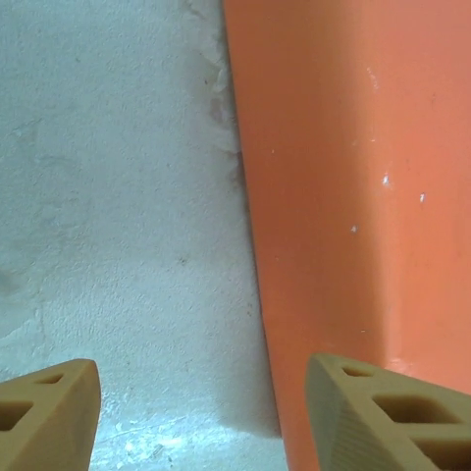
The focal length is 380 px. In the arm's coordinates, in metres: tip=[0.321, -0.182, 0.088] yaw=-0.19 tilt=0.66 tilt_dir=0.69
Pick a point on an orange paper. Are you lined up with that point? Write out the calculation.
Orange paper: pixel (377, 196)
Spot straight below the gripper: (121, 321)
Gap right in the image ~ 0.058 m
Gap up in the image ~ 0.047 m
Image right, in the arm's axes = (cos(yaw), sin(yaw)) = (cos(-0.19), sin(-0.19)) = (0.982, -0.189)
Image up, in the arm's axes = (-sin(yaw), cos(yaw)) = (0.189, 0.982)
Move = gap right * image right + gap up * image up = 0.058 * (0.982, -0.189) + 0.047 * (0.189, 0.982) = (0.066, 0.035) m
Target = tip + move = (0.321, -0.182) + (0.066, 0.035) = (0.387, -0.147) m
Length of the move = sqrt(0.066**2 + 0.035**2) = 0.075 m
Lined up (within 0.02 m)? 0.075 >= 0.02, so no
